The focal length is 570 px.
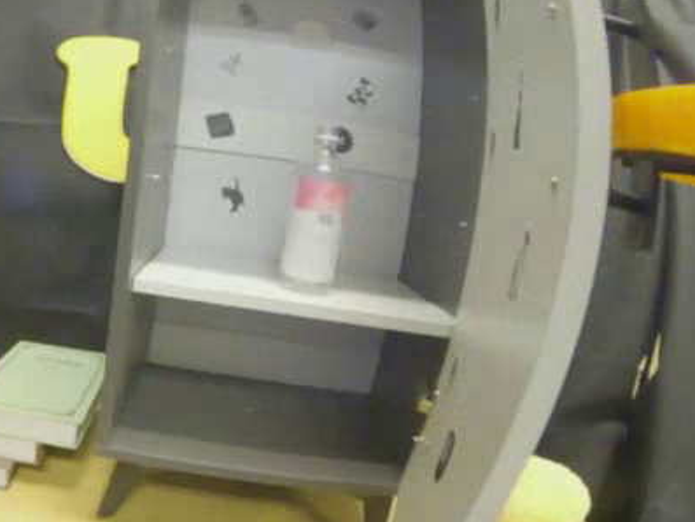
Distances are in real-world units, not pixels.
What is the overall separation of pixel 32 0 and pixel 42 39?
0.06 meters

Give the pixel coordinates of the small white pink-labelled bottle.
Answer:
[312,214]

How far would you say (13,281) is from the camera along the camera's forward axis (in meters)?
0.57

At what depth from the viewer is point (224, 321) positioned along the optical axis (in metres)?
0.53

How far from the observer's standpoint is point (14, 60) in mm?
537

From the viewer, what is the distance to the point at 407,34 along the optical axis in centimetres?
53.1

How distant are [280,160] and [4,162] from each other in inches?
12.98

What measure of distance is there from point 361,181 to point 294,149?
71 millimetres

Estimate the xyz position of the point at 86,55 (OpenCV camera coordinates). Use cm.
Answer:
(-27.8, -28.1, 56.2)

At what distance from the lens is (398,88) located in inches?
21.07

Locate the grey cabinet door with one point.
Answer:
[510, 183]

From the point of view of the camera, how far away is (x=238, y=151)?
50.8cm

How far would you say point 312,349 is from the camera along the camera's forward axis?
0.56 metres

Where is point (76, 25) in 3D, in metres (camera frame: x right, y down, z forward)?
(-0.289, -0.328, 0.557)

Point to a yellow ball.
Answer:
(540, 505)

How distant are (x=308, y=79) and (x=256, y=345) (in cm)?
29.7

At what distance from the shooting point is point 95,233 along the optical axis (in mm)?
595
